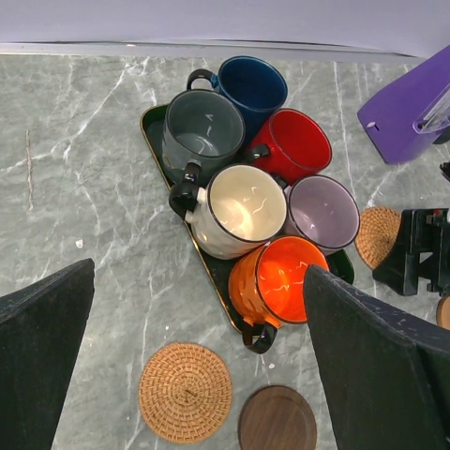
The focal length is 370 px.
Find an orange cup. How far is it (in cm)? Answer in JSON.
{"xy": [266, 278], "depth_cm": 43.5}
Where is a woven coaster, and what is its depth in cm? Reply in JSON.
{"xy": [186, 386], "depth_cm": 38.1}
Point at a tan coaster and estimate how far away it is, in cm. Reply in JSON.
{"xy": [379, 225], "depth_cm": 52.6}
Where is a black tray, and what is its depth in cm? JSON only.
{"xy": [218, 269], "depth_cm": 43.5}
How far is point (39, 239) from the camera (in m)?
0.400
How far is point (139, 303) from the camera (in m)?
0.404
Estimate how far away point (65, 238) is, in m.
0.407
